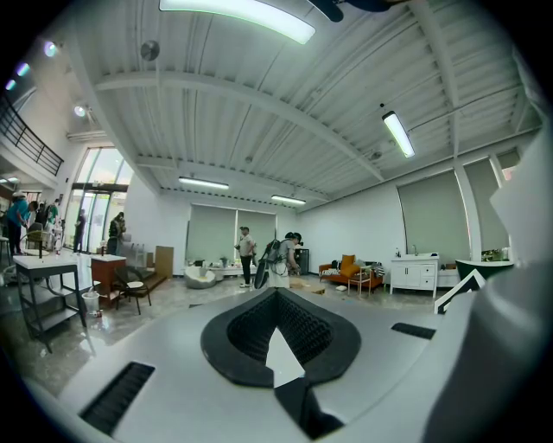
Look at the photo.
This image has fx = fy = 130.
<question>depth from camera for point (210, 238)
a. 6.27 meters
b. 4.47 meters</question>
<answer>b</answer>
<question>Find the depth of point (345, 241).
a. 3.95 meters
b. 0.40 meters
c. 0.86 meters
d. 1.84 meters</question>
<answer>a</answer>
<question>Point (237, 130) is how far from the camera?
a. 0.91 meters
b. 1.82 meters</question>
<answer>b</answer>
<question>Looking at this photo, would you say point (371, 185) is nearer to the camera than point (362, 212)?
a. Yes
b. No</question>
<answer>a</answer>
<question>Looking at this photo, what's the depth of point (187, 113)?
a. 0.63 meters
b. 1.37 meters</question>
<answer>b</answer>
